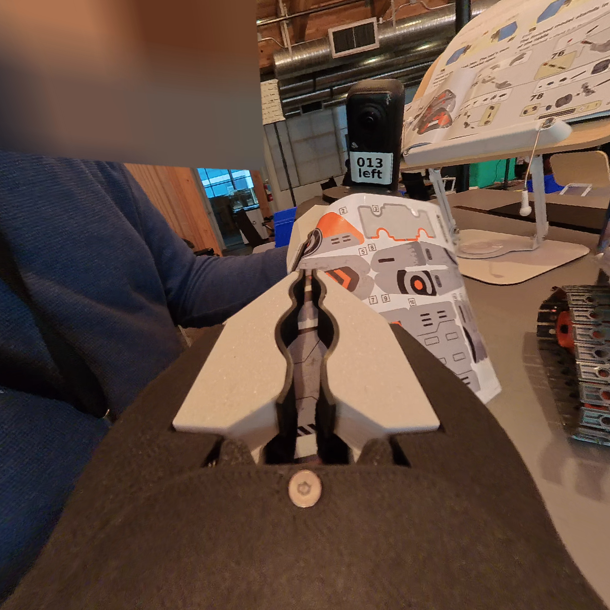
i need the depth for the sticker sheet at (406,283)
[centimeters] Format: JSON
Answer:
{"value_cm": 14.3}
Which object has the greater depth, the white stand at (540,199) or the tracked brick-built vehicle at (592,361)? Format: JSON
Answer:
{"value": "white stand"}
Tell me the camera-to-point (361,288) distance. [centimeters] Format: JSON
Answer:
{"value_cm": 14.0}
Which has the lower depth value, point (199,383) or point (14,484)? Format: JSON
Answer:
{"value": "point (199,383)"}
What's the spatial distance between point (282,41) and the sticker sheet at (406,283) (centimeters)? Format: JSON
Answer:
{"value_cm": 592.9}
